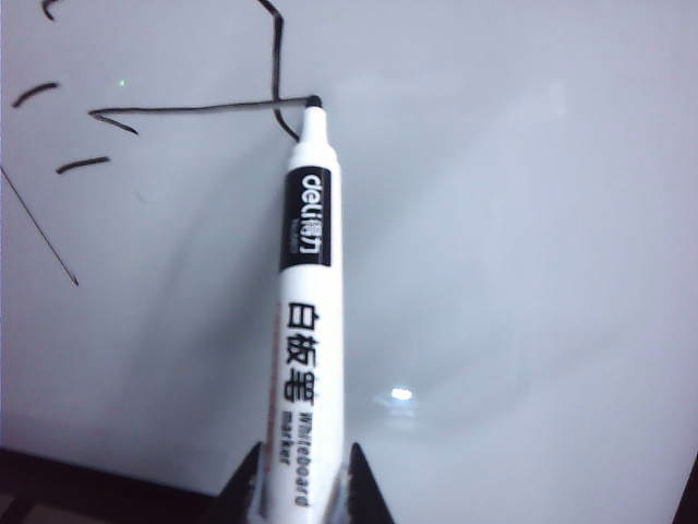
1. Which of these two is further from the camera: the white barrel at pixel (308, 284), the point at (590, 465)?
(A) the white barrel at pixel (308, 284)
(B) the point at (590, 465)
B
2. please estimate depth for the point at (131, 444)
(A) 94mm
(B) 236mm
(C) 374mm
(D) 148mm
C
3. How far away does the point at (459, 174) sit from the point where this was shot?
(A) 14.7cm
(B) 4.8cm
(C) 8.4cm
A
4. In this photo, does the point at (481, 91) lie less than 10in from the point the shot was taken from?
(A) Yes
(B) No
A
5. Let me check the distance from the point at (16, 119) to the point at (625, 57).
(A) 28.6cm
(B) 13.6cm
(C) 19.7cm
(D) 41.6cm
C
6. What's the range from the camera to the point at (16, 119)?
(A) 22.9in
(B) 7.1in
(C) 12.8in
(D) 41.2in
B
